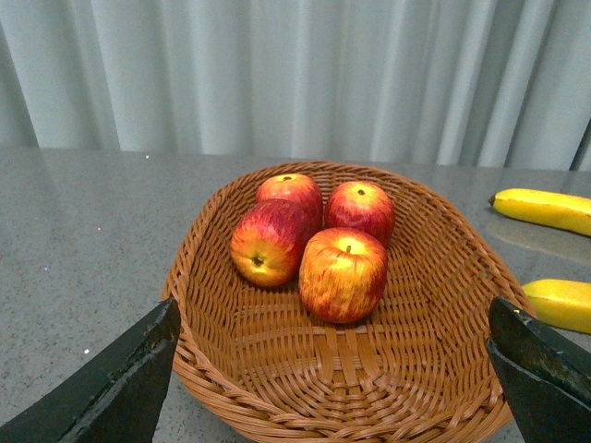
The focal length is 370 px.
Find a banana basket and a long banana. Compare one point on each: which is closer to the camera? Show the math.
Banana basket: pixel (404, 374), depth ≈ 24.6 cm
Long banana: pixel (563, 211), depth ≈ 44.0 cm
Compare the depths: 24.6 < 44.0
Closer to the camera: banana basket
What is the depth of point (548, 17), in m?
0.548
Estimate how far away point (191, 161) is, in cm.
63.0
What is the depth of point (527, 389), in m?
0.082
